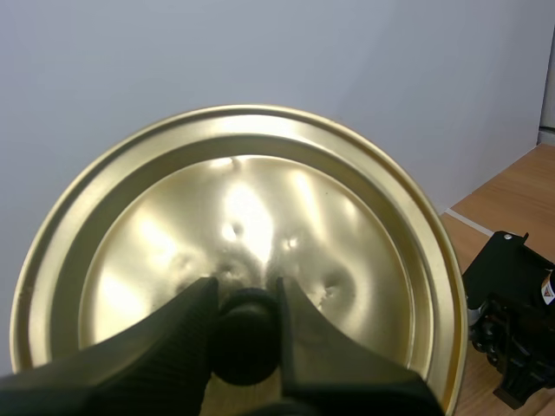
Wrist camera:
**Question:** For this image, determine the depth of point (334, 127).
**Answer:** Maybe 13.7 centimetres.

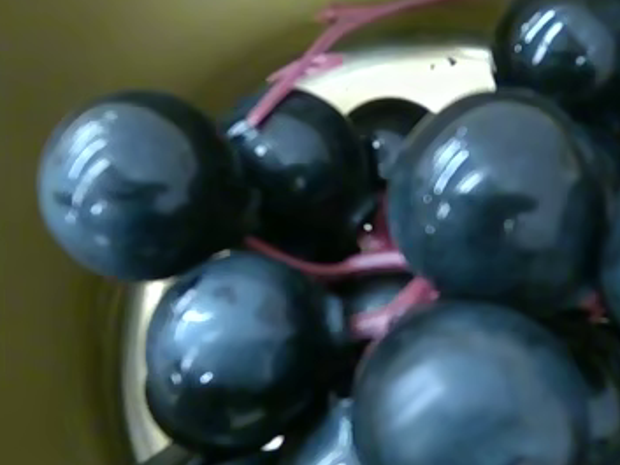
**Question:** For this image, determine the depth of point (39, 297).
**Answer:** Maybe 13.5 centimetres.

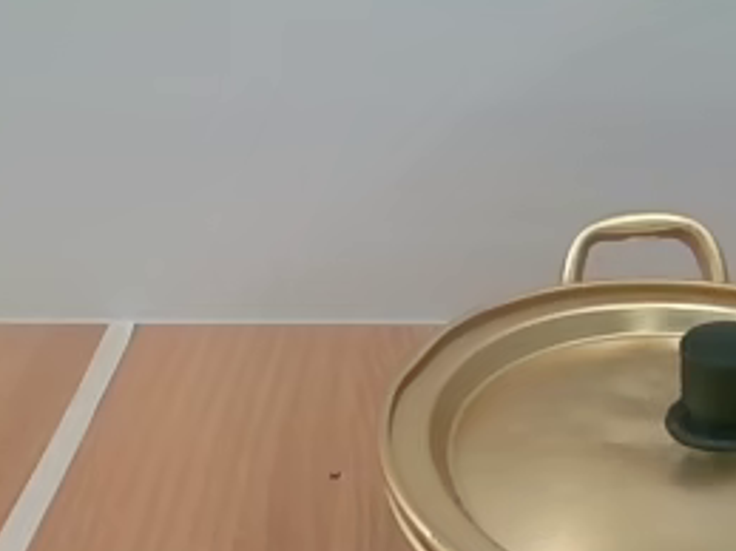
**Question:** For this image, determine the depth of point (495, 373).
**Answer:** Maybe 31.7 centimetres.

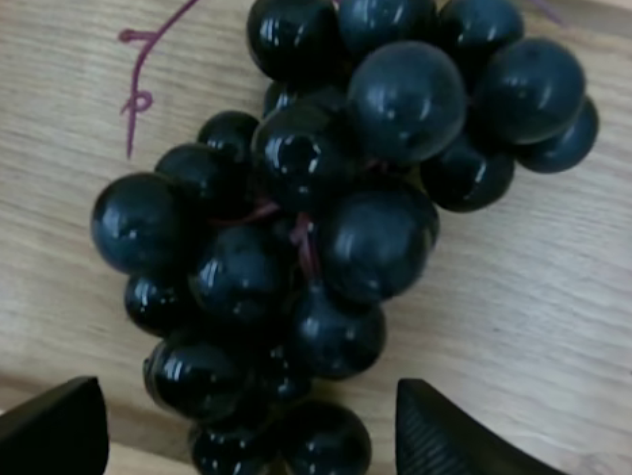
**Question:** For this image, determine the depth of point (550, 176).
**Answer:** Maybe 15.0 centimetres.

